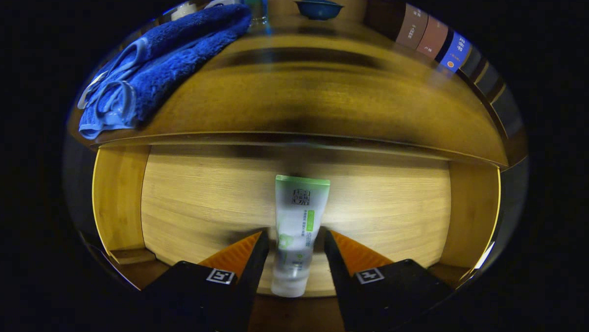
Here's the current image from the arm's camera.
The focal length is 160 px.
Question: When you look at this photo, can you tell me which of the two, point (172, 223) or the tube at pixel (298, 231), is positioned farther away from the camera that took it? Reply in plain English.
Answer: The farther one is point (172, 223).

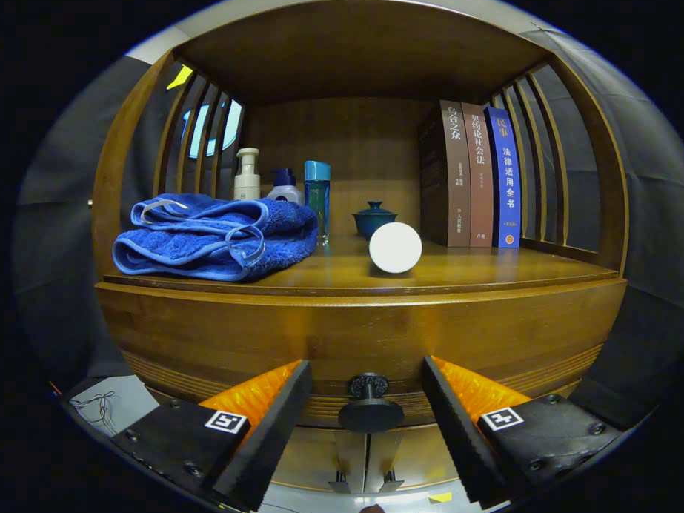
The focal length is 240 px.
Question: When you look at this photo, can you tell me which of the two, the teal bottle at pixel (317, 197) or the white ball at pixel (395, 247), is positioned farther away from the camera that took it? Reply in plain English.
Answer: The farther one is the teal bottle.

